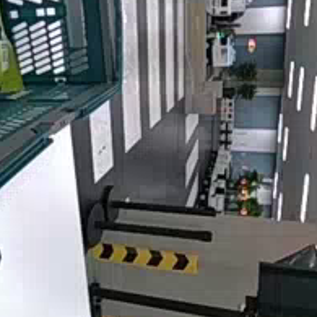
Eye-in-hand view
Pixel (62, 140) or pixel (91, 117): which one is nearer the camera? pixel (62, 140)
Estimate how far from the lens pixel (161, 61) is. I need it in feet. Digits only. 14.9
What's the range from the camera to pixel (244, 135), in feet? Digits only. 48.1
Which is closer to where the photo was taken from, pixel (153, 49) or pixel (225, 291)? pixel (225, 291)
